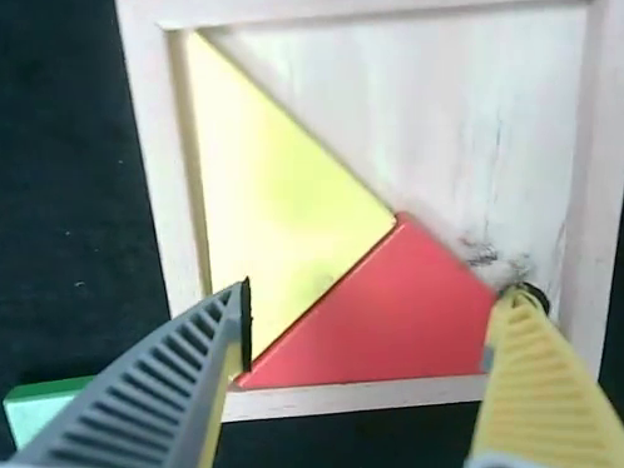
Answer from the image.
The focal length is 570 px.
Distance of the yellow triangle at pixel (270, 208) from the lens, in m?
Close to 0.141 metres.

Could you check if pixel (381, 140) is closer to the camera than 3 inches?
No

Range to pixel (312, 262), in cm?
That's 14.8 centimetres.

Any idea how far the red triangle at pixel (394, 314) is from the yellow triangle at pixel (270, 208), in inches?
My estimate is 1.7 inches.

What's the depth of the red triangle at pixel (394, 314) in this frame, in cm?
Approximately 15.3 centimetres.

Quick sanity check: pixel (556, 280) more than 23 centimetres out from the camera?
No

